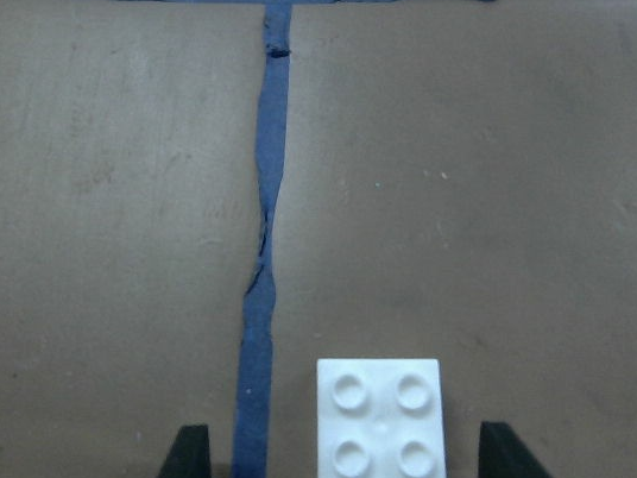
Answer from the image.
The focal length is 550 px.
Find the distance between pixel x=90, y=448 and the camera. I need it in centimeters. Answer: 15.9cm
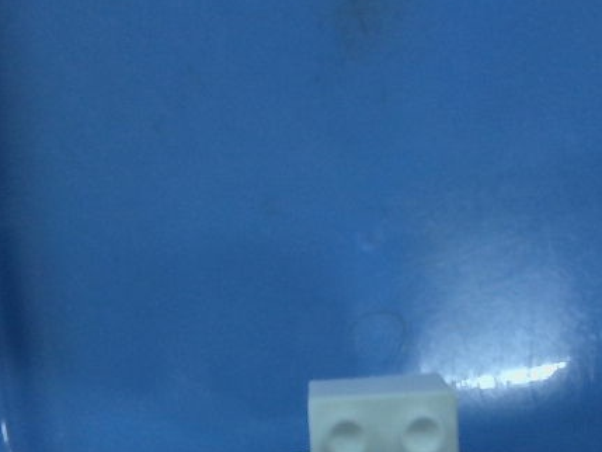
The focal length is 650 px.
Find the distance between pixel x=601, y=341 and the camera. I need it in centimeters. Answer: 17.8cm
